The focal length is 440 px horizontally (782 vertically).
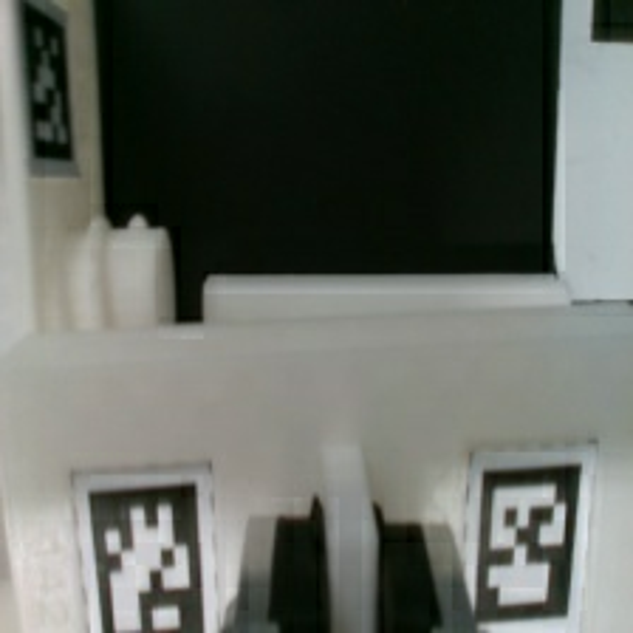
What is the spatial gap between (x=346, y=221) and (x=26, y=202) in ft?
0.293

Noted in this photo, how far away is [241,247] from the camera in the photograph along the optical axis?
147 millimetres

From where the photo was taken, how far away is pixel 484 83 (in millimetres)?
150

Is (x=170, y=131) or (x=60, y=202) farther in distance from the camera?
(x=170, y=131)

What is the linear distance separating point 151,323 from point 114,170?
4.7 centimetres

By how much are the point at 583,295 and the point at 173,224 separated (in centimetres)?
14.2

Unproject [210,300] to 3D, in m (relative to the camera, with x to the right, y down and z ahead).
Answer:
(-0.034, -0.002, 0.137)

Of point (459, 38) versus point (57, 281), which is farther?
point (459, 38)

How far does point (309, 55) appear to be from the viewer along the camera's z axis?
0.143 meters

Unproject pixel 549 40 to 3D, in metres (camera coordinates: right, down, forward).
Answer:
(0.077, -0.051, 0.150)

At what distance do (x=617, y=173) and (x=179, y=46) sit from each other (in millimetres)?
150

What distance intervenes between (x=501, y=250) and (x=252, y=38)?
0.305 feet

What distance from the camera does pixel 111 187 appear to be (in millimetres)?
142

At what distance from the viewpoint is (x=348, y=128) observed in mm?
147

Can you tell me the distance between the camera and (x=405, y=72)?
0.147 m

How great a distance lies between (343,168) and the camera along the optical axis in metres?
0.148

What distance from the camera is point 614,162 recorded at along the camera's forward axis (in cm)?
15.6

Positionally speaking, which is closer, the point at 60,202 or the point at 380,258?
the point at 60,202

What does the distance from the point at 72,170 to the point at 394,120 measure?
9.6 cm

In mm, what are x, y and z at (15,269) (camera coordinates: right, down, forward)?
(-68, -5, 99)

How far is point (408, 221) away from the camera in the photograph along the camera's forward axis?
0.497 ft
